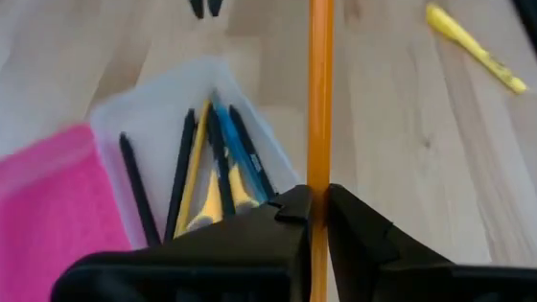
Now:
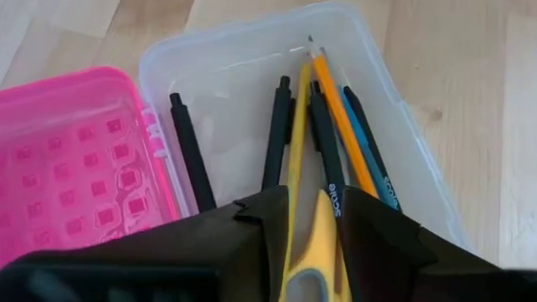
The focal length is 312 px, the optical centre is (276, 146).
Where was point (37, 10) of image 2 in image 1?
[47, 114]
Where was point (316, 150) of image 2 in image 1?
[210, 149]
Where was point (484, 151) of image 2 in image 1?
[337, 124]
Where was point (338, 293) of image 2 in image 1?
hidden
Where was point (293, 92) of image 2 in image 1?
[196, 118]
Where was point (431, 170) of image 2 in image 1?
[268, 136]
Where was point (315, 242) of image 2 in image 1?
[207, 203]
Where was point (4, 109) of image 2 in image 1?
[23, 165]
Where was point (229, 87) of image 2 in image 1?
[154, 127]
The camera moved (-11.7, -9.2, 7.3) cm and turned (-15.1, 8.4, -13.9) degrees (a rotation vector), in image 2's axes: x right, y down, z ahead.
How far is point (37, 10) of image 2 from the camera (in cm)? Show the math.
Same point in image 1: (47, 114)
Lens distortion: small
Corrected for the turn = (47, 114) rotated by (15.1, -8.4, 13.9) degrees = (-31, -60)
Shift in y = -60 - 10 = -70 px
Pixels from centre = -60 - 146 = -206 px
Depth = (focal length * move down - pixels from centre * move ahead) / shift = (312 * (-9.2) - (-206) * 7.3) / (-70) = (-2870.4 - (-1503.8)) / (-70) = -1366.6 / (-70) = 19.5 cm
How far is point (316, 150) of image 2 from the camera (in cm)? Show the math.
Same point in image 1: (210, 149)
Lens distortion: small
Corrected for the turn = (210, 149) rotated by (15.1, -8.4, 13.9) degrees = (169, 40)
Shift in x = 169 - 316 = -147 px
Pixels from centre = 169 - 276 = -107 px
Depth = (focal length * move right - pixels from centre * move ahead) / shift = (312 * (-11.7) - (-107) * 7.3) / (-147) = (-3650.4 - (-781.1)) / (-147) = -2869.3 / (-147) = 19.5 cm
